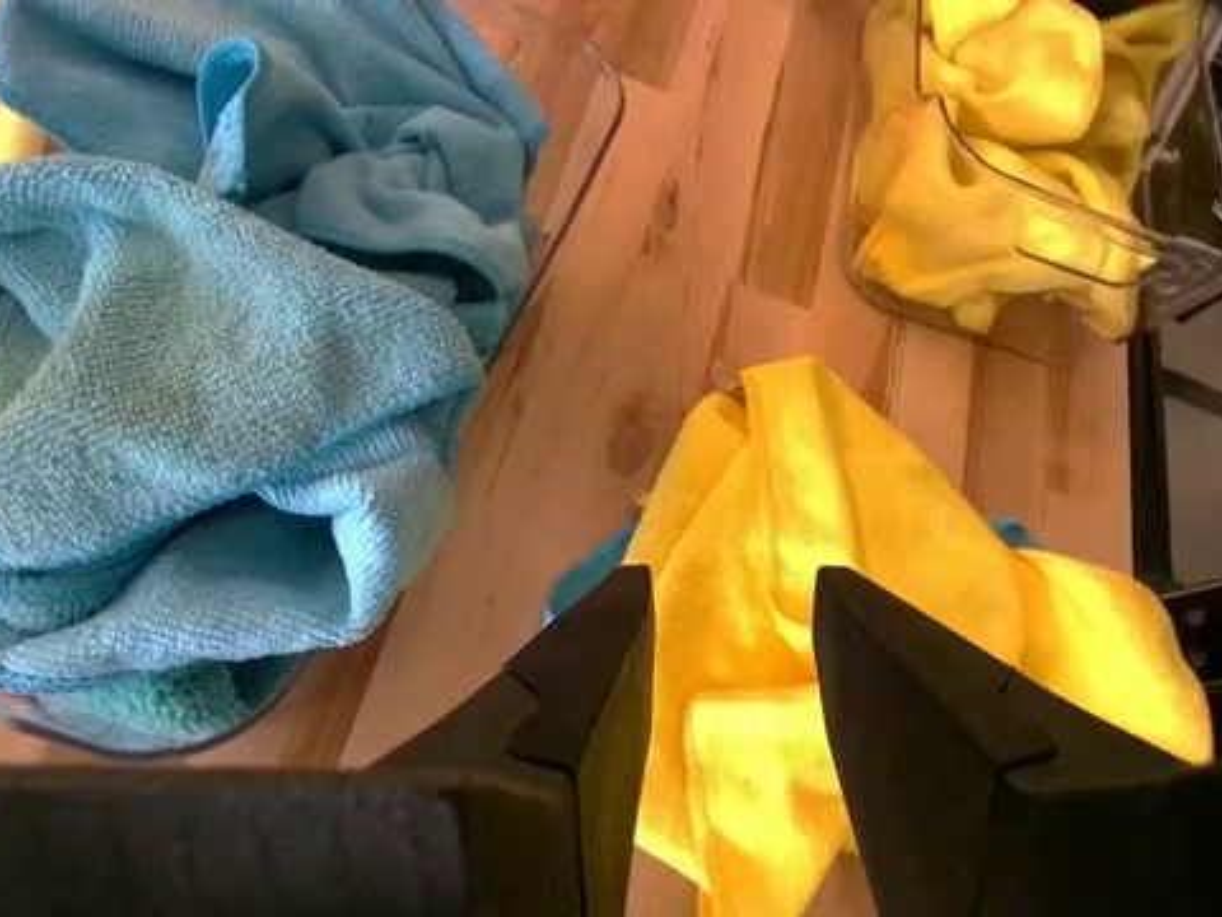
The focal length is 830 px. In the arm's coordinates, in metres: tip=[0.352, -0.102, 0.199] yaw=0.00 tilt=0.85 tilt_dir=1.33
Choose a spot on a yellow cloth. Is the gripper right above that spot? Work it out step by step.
Yellow cloth: pixel (1045, 75)
Where the gripper would land: (541, 777)
Gap right in the picture ≈ 0.178 m
Gap up in the picture ≈ 0.273 m
Picture right, in the arm's axes = (cos(yaw), sin(yaw)) = (cos(0.00), sin(0.00)) = (1.000, 0.000)
Picture up, in the arm's axes = (-sin(yaw), cos(yaw)) = (0.000, 1.000)
Move = gap right × picture right + gap up × picture up = 0.178 × (1.000, 0.000) + 0.273 × (0.000, 1.000) = (0.178, 0.273) m
Target = tip + move = (0.352, -0.102) + (0.178, 0.273) = (0.530, 0.171) m
Distance to move = √(0.178² + 0.273²) = 0.326 m
Lined up (within 0.02 m)? 0.326 ≥ 0.02, so no
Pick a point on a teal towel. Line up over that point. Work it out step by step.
Teal towel: pixel (161, 393)
Where the gripper would land: (541, 777)
Gap right in the picture ≈ -0.105 m
Gap up in the picture ≈ 0.062 m
Picture right, in the arm's axes = (cos(yaw), sin(yaw)) = (cos(0.00), sin(0.00)) = (1.000, 0.000)
Picture up, in the arm's axes = (-sin(yaw), cos(yaw)) = (0.000, 1.000)
Move = gap right × picture right + gap up × picture up = -0.105 × (1.000, 0.000) + 0.062 × (0.000, 1.000) = (-0.105, 0.062) m
Target = tip + move = (0.352, -0.102) + (-0.105, 0.062) = (0.247, -0.040) m
Distance to move = √((-0.105)² + 0.062²) = 0.122 m
Lined up to begin with (within 0.02 m)? 0.122 ≥ 0.02, so no
